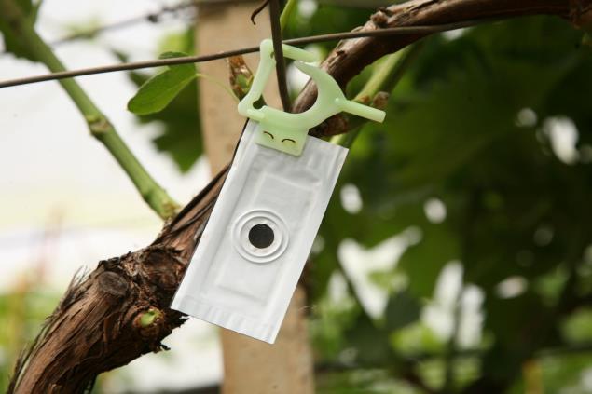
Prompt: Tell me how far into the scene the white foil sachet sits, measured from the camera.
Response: Roughly 641 mm

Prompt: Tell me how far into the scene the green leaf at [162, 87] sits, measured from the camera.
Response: Roughly 674 mm

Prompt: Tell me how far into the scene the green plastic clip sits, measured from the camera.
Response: Roughly 636 mm

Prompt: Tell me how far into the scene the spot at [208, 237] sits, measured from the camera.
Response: Roughly 638 mm

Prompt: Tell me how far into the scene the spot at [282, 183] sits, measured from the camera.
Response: Roughly 643 mm

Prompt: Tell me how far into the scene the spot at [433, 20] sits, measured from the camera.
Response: Roughly 665 mm

